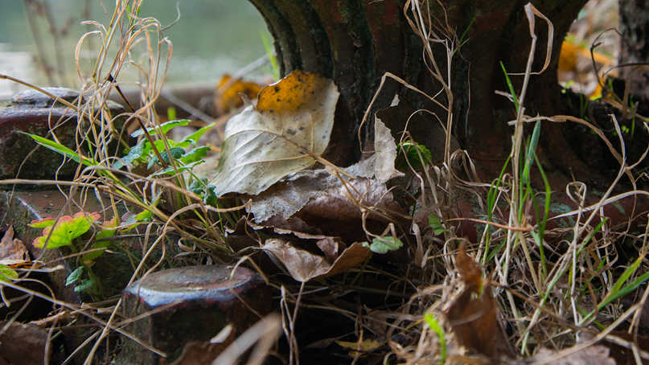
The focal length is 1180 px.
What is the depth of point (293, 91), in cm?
48.4
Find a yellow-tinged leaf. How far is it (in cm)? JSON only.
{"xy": [277, 134], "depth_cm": 46.8}
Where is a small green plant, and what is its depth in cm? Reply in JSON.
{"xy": [83, 244], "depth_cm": 43.7}
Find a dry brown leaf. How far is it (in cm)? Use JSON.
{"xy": [326, 201], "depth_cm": 44.3}
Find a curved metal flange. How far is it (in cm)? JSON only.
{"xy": [380, 31], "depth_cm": 47.7}
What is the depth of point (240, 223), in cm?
44.1
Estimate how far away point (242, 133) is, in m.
0.477
